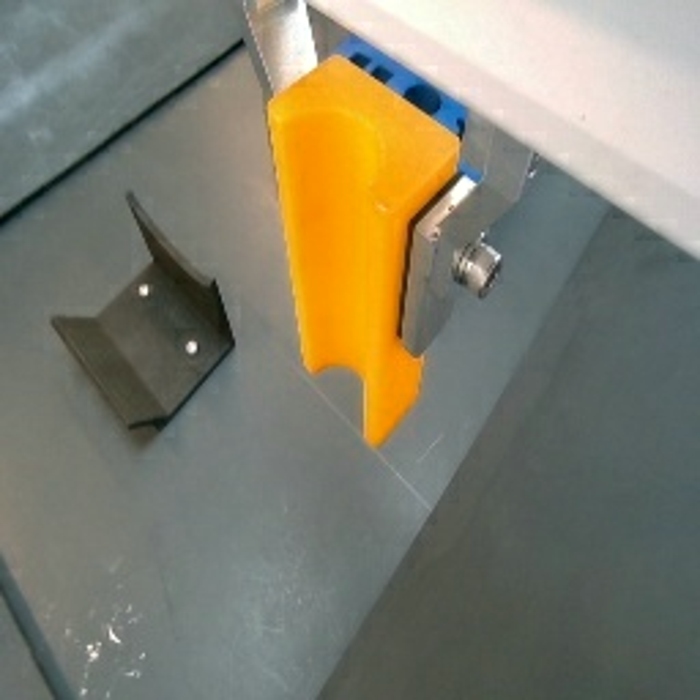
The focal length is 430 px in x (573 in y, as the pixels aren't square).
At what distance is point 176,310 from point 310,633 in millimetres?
251

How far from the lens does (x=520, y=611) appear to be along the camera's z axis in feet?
0.77

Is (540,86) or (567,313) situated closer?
(540,86)

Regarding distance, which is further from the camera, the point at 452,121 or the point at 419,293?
the point at 452,121

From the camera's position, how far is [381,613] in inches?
11.69

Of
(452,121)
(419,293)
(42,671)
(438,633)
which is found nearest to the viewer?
(419,293)

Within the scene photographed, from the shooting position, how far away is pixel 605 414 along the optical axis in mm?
286

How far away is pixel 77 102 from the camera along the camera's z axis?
1.635 feet

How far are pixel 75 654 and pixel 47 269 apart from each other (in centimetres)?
29.2

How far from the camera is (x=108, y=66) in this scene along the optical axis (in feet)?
1.68

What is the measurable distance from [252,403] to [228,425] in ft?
0.08

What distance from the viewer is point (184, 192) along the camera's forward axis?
48.5cm

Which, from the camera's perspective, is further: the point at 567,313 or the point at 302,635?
the point at 567,313

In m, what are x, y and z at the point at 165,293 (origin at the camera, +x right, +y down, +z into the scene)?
(-0.174, -0.041, 0.419)

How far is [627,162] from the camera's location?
6.5 cm

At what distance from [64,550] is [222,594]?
13.1 cm

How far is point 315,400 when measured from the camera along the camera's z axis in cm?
38.0

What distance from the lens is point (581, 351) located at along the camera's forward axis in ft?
1.12

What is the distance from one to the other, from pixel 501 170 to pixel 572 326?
1.052ft

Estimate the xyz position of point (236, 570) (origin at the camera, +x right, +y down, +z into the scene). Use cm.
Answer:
(-8.0, 12.6, 32.4)

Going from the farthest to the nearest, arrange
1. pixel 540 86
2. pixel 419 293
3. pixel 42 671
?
1. pixel 42 671
2. pixel 419 293
3. pixel 540 86

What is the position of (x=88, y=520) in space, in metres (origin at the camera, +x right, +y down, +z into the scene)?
(-0.204, 0.103, 0.340)

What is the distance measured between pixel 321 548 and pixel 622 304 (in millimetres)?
284
